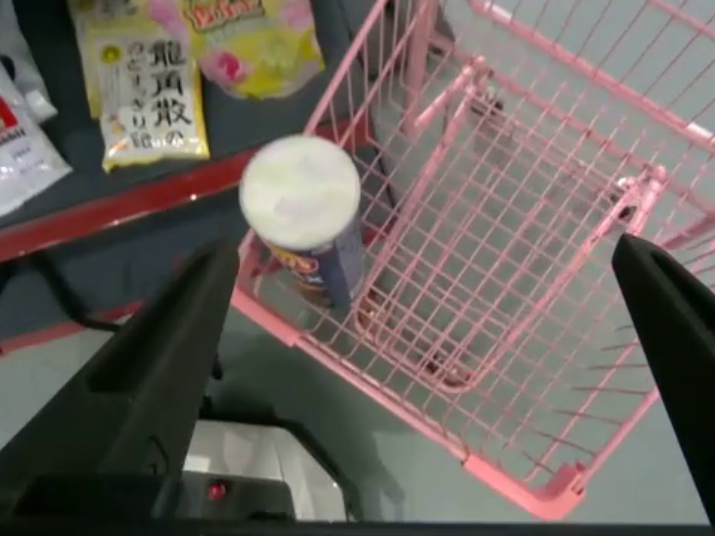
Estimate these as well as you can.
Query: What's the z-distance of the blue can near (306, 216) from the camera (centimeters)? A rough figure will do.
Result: Around 27 cm.
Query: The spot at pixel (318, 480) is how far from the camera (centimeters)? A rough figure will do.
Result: Around 85 cm.
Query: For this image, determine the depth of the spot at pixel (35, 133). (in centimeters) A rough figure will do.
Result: Around 61 cm.
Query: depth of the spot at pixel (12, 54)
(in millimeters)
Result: Around 630 mm.
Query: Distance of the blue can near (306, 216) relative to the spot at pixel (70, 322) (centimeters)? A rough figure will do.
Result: Around 100 cm.
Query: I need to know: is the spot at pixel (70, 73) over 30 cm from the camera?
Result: Yes.
